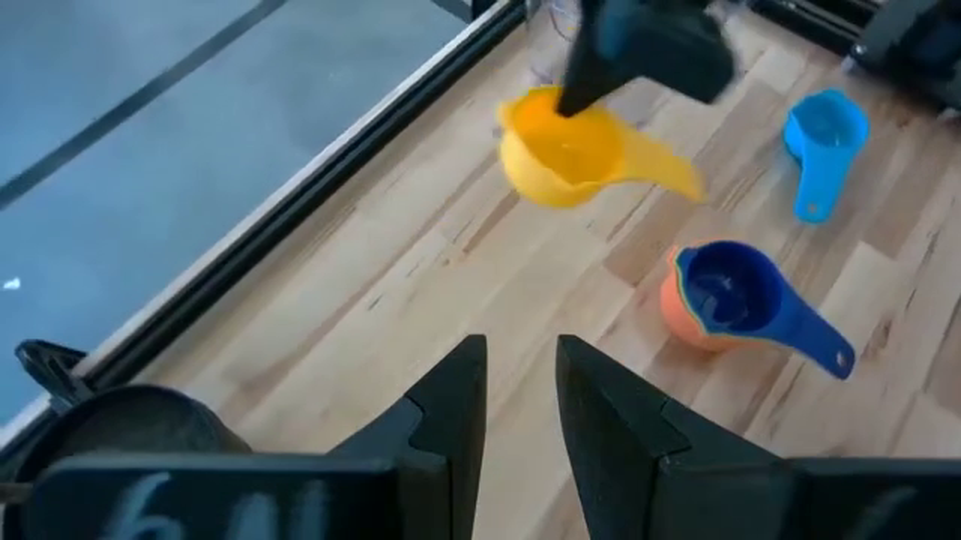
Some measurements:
Measured from the fingertips, the handle at (48,360) is forty-five centimetres away.
